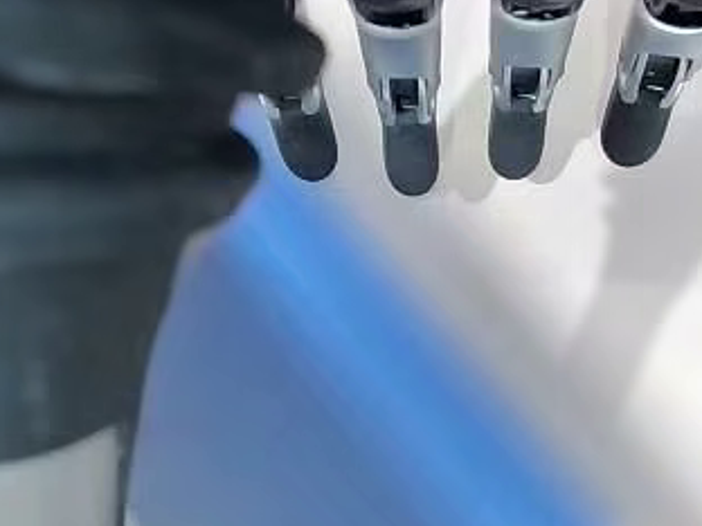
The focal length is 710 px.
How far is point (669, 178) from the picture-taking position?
151mm

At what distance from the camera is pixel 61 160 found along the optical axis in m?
0.049

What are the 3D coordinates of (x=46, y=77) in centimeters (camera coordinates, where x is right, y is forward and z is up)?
(-2.0, 4.8, 1.2)

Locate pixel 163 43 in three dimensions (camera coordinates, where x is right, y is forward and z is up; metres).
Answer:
(-0.013, 0.052, 0.015)

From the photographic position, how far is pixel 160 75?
0.052 meters

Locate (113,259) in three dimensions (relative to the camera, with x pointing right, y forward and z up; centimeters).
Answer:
(-1.8, 5.4, 0.0)

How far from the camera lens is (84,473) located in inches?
2.49

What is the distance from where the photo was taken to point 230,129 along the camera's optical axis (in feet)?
0.194

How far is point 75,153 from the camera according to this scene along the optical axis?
4.9 centimetres

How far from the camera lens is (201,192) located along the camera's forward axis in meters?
0.057

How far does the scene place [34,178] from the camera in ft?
0.159

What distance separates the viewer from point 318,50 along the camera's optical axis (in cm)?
6.6
